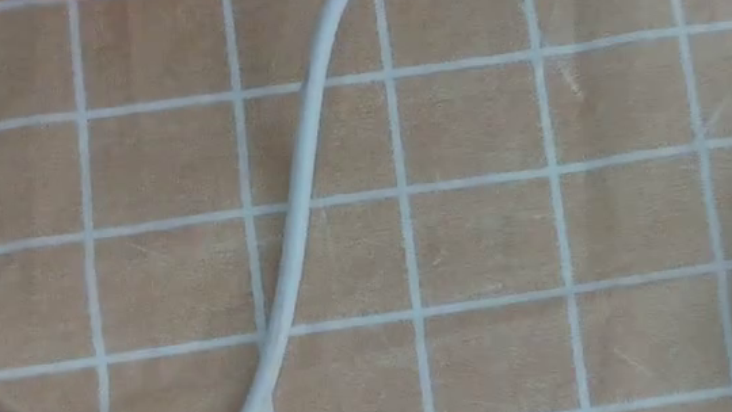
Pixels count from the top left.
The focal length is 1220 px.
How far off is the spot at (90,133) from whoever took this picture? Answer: 39.5 cm
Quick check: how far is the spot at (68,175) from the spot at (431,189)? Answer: 11.0 cm
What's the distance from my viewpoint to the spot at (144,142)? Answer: 39.3 cm
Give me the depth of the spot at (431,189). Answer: 38.2 cm
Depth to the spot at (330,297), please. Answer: 38.0 cm
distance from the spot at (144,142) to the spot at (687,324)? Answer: 17.6 cm
